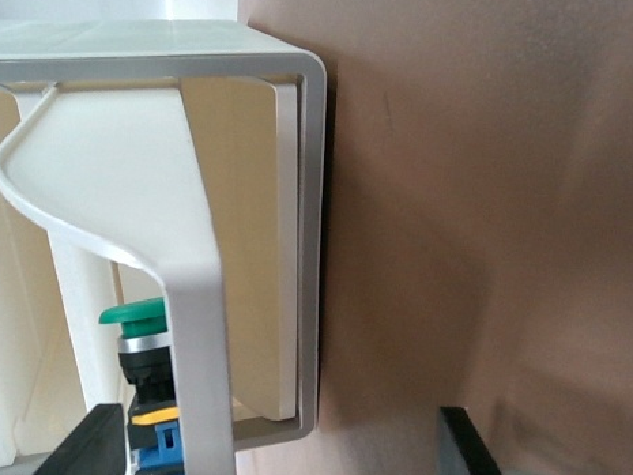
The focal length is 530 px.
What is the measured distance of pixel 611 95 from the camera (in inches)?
4.20

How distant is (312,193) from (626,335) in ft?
0.74

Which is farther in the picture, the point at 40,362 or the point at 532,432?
the point at 40,362

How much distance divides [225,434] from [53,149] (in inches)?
5.11

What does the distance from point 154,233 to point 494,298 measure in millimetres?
102

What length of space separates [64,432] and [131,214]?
31.3 cm

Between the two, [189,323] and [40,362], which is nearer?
[189,323]

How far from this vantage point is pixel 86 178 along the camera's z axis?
18.7 cm

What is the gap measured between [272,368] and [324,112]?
0.20 metres

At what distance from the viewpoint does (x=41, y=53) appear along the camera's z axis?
0.26 metres

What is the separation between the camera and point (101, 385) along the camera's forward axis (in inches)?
13.81

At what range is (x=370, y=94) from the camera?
0.24 metres

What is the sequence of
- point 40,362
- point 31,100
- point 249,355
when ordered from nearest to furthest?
point 31,100 < point 249,355 < point 40,362

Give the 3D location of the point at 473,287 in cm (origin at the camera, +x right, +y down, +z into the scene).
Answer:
(4.9, 1.6, 16.5)

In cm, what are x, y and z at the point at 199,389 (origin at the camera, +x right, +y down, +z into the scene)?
(-3.8, 4.9, 16.9)

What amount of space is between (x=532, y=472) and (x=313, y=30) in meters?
0.28

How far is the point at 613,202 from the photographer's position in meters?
0.11

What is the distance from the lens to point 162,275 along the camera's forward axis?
5.85 inches

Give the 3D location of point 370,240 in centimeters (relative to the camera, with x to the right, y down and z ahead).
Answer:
(2.6, 0.1, 25.5)

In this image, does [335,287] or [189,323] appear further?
[335,287]

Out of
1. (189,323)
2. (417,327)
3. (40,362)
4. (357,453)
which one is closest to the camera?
(189,323)

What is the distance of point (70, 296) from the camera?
1.038 feet

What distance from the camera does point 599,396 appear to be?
0.379ft
